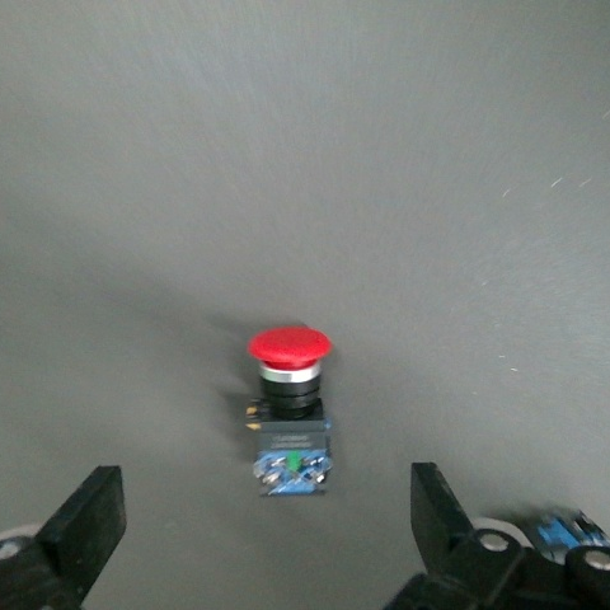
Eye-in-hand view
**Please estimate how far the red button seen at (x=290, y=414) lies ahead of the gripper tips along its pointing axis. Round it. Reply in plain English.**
Close to 7 centimetres.

